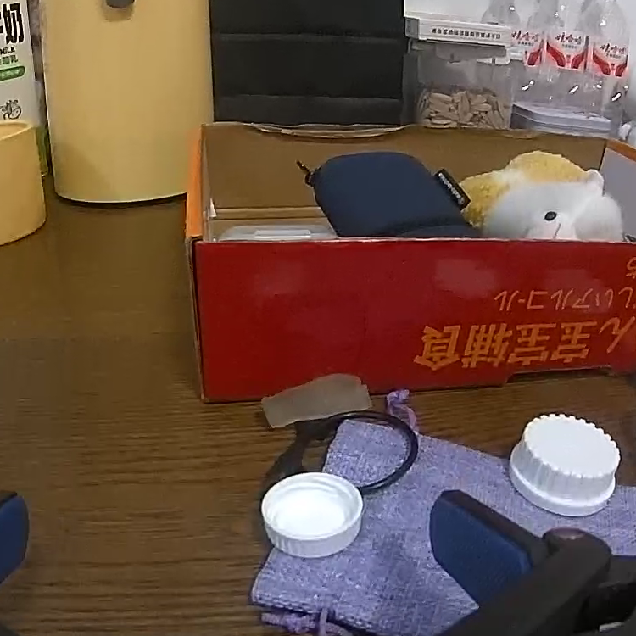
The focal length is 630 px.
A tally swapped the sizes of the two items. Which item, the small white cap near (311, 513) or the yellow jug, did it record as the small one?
the yellow jug
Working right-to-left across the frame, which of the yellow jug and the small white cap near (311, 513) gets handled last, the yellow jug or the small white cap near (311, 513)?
the yellow jug
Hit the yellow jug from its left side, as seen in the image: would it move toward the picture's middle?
yes
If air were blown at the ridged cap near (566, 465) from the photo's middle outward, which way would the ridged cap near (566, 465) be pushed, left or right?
right
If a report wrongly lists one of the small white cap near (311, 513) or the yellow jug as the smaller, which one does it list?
the yellow jug
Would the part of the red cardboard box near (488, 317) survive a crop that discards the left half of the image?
yes
